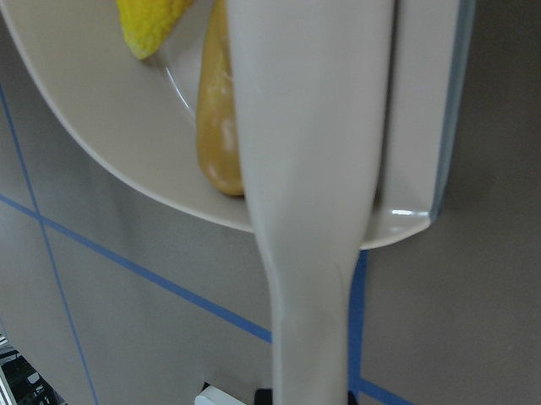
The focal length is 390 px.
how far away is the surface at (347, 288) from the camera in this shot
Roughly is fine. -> around 0.12 m
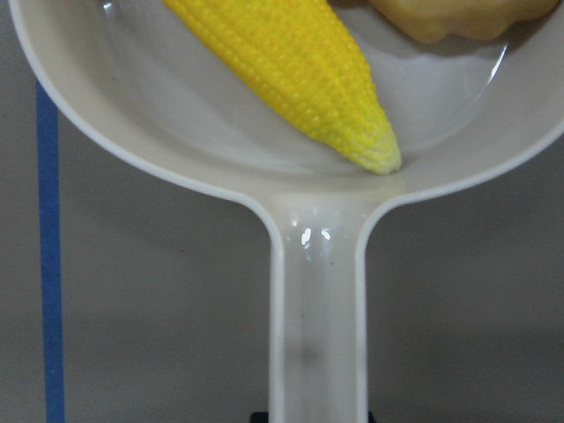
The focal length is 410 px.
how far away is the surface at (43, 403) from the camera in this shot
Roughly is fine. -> around 0.22 m
